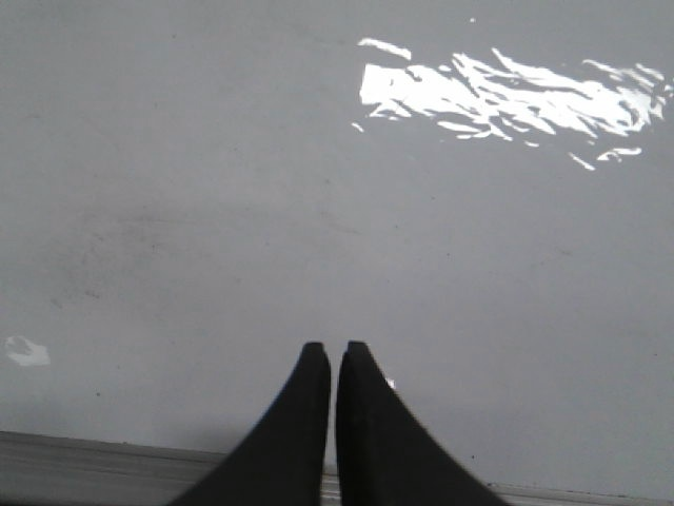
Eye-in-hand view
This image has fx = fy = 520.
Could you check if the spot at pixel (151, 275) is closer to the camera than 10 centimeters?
No
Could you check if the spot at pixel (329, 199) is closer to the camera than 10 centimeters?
No
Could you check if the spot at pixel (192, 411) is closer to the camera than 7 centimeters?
No
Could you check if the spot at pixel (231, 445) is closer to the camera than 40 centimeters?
Yes
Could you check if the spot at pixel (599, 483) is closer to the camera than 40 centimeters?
Yes
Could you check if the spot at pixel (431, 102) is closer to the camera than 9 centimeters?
No
